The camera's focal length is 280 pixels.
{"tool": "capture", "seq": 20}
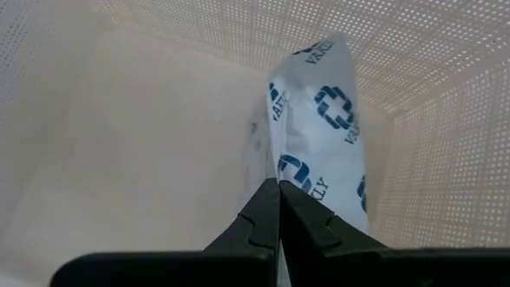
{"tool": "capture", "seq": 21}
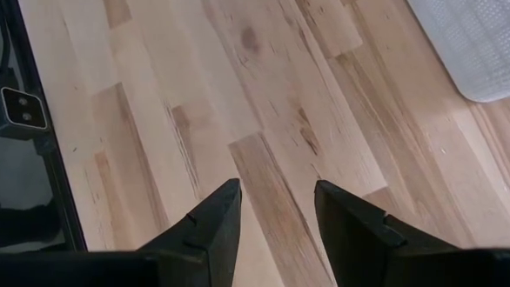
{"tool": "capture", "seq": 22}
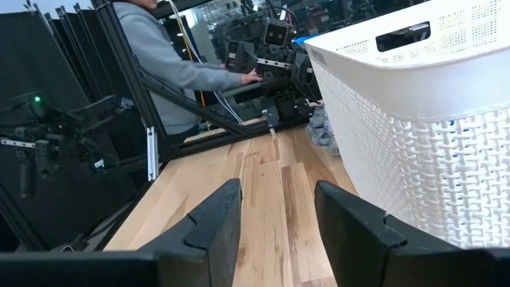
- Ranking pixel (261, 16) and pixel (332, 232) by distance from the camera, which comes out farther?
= pixel (261, 16)
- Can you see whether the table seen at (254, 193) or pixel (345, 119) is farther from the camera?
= table seen at (254, 193)
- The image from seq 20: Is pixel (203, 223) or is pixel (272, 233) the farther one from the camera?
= pixel (203, 223)
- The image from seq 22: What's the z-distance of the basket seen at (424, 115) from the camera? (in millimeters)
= 115
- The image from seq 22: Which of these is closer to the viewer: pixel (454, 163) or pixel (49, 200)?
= pixel (454, 163)
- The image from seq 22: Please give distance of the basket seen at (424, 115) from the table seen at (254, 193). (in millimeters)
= 399
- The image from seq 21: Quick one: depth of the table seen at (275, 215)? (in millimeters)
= 285
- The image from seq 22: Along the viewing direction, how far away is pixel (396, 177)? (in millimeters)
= 157
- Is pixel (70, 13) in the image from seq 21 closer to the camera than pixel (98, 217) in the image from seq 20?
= no
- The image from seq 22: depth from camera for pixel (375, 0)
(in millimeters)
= 3071
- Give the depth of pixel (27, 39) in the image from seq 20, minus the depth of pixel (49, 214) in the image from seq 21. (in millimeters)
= -85
